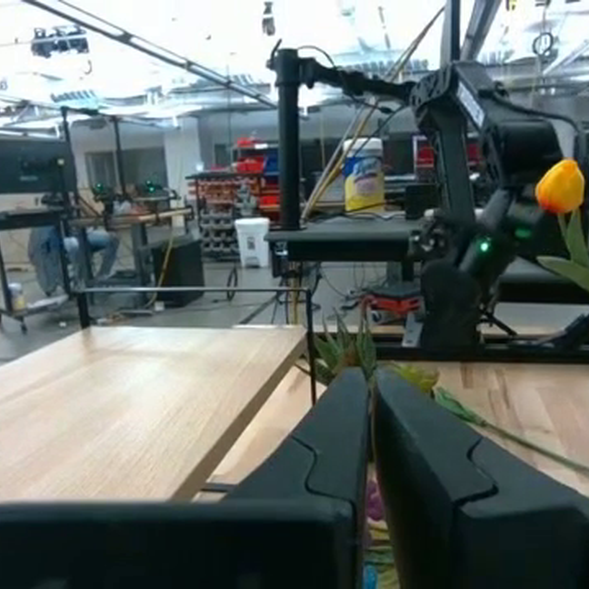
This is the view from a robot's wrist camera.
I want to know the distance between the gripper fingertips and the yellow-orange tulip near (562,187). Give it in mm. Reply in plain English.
The gap between the jaw tips and the yellow-orange tulip near (562,187) is about 427 mm.

